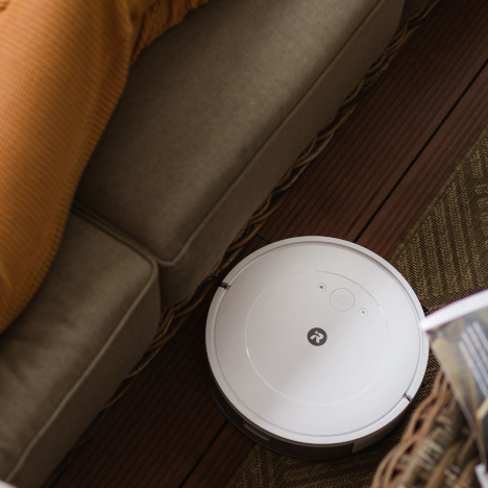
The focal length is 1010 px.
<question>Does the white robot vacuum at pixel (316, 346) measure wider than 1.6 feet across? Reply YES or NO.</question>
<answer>NO</answer>
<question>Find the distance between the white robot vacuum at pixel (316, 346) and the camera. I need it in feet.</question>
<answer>Estimated at 4.5 feet.</answer>
